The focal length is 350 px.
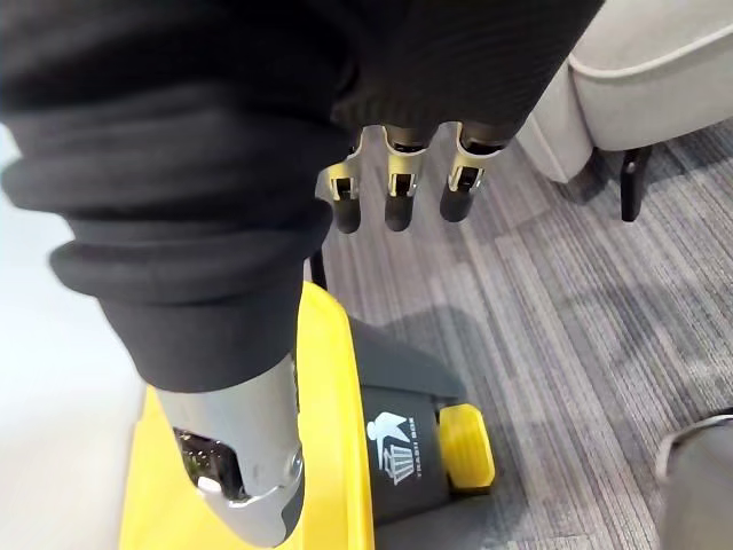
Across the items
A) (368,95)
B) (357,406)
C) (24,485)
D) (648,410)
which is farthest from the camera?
(648,410)

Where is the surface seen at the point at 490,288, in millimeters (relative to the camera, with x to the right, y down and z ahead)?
(245, 0, 637)

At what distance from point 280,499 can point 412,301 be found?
0.681 m

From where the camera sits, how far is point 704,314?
44.9 cm

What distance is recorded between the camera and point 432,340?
67.7 centimetres

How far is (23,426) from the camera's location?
36.7 centimetres

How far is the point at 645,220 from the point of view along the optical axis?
20.67 inches

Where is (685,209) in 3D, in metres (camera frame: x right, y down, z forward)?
(0.478, -0.115, 0.499)

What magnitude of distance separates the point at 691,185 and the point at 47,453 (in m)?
0.904

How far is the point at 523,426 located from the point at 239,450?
571 mm

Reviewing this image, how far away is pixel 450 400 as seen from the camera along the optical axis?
56.4 cm

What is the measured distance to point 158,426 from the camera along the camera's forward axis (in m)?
0.409

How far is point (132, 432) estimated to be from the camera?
44.3cm

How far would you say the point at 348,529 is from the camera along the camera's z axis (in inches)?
9.14

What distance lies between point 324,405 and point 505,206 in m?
0.569

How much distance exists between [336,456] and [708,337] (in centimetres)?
50.7

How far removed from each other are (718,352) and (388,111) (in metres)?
0.582

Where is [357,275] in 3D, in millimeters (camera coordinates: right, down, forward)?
(1, -32, 864)

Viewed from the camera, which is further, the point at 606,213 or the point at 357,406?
the point at 606,213

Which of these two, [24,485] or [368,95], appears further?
[24,485]

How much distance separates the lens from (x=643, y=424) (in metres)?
0.449

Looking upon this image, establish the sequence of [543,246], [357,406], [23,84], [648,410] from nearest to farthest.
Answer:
[23,84] < [357,406] < [648,410] < [543,246]

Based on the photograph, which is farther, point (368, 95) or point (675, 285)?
point (675, 285)
